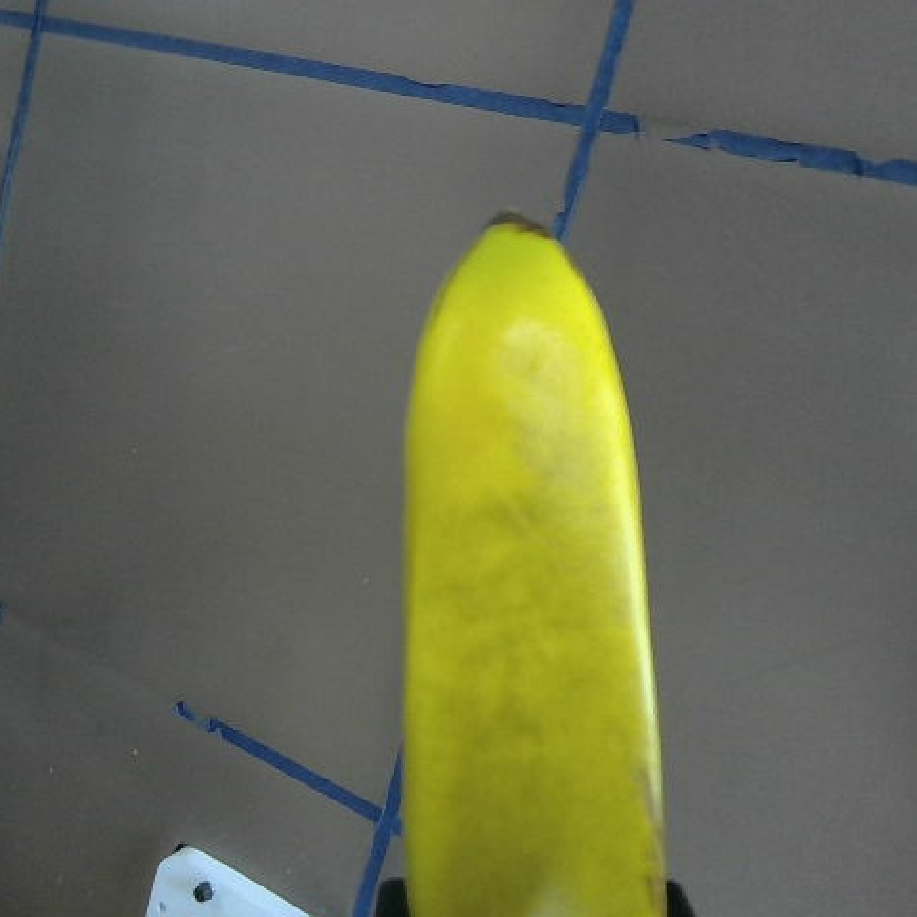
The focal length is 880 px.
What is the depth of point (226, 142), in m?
0.533
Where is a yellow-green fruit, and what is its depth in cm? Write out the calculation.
Location: (533, 816)
Opposite edges: (407, 572), (642, 564)
Span in the image = sqrt((642 - 407)**2 + (572 - 564)**2) = 235 px
True span ~ 3.2 cm
Distance from the camera = focal length * true span / span in the image = 880 * 3.2 / 235 = 12.0 cm
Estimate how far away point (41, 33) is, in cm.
59.3
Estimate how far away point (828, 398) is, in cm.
40.1
